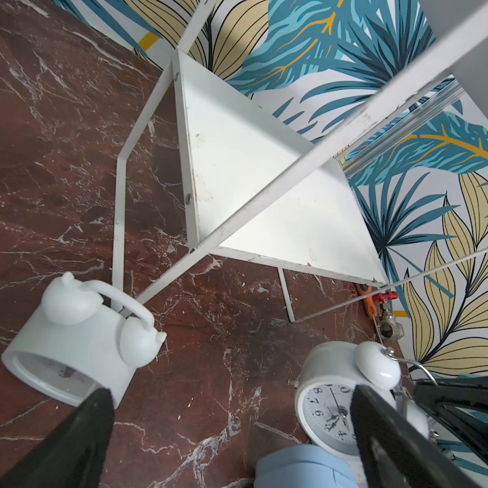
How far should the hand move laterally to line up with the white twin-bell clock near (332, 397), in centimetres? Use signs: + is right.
+8.9
